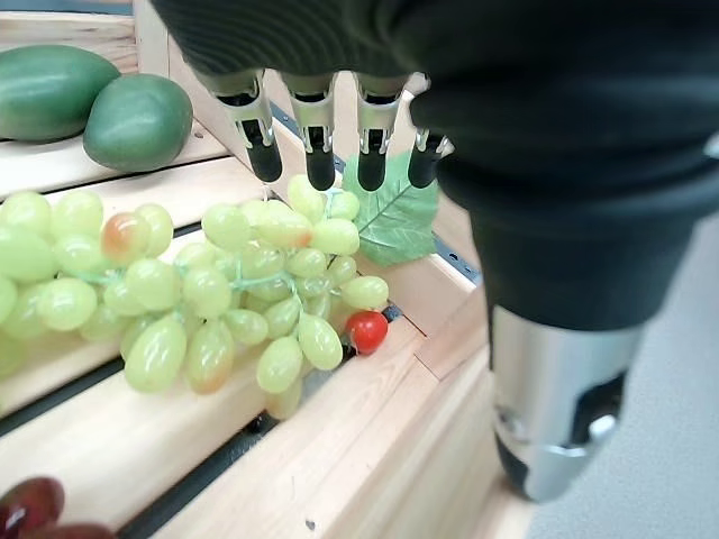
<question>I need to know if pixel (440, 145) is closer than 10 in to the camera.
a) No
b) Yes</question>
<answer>b</answer>
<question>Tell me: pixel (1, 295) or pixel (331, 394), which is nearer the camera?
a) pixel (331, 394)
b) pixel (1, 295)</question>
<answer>b</answer>
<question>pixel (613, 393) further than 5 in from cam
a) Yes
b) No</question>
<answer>b</answer>
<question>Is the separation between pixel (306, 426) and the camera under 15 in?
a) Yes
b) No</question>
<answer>a</answer>
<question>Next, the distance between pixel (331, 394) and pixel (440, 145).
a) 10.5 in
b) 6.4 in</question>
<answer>b</answer>
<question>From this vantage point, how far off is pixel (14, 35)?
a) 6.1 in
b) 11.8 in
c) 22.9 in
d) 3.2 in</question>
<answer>b</answer>
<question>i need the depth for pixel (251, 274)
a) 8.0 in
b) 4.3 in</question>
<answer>a</answer>
